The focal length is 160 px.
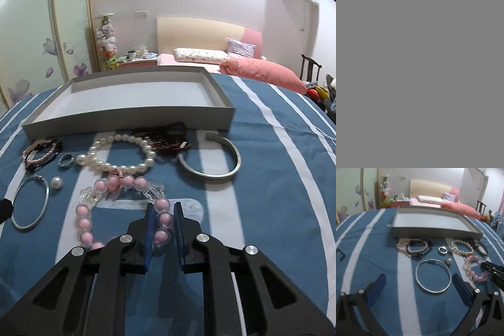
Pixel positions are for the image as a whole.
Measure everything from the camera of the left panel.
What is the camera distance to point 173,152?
0.538 ft

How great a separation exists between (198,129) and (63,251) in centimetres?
19.6

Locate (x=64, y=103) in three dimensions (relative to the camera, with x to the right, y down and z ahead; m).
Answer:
(-0.223, -0.141, 0.273)

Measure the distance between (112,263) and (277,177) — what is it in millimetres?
172

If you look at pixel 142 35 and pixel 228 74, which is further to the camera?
pixel 142 35

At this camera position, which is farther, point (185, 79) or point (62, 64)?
point (62, 64)

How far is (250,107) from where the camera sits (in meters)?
0.243

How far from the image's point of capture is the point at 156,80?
30.7 centimetres

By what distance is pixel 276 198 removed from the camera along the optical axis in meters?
0.130

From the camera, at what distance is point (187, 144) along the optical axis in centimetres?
16.7

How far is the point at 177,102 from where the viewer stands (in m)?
0.241

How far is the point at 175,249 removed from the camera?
107 millimetres

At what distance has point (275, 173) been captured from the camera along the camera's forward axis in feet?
0.492

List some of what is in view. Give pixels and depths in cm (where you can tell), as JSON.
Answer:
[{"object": "pearl bracelet", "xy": [123, 169]}, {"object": "silver cuff", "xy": [216, 177], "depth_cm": 14.2}, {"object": "loose pearl", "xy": [56, 182], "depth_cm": 13.4}, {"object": "pink bead bracelet", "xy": [84, 223]}, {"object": "empty grey tray", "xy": [126, 118], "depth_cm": 17.7}, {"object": "small ring", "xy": [66, 160]}]

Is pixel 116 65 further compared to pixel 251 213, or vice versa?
pixel 116 65

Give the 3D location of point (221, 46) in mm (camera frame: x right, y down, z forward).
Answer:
(719, -1596, 1558)

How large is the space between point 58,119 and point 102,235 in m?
0.162

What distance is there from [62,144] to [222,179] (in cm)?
20.2
